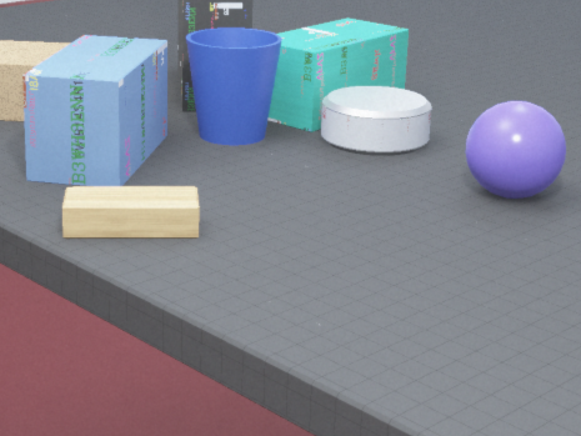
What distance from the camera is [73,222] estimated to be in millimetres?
745

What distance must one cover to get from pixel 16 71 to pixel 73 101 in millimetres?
172

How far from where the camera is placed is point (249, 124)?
0.941 metres

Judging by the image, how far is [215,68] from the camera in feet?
3.008

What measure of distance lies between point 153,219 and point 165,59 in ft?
0.729

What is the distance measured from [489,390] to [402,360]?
47 mm

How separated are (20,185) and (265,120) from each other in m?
0.212

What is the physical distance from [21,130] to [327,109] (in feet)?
0.812

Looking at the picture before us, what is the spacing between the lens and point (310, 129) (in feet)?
3.231

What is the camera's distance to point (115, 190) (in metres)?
0.770

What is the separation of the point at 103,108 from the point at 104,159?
0.037 metres

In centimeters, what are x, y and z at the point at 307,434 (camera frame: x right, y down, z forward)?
(3.1, 39.3, 221.6)

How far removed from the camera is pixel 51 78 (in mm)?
818

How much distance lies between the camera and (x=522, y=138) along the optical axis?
81.3cm

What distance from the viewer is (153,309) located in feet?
2.202

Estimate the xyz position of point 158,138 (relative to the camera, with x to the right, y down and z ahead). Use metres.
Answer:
(-0.103, -0.062, 0.933)

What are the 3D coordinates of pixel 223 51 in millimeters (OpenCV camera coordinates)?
(-51, -125, 909)

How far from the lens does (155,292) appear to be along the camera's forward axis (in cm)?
68.0
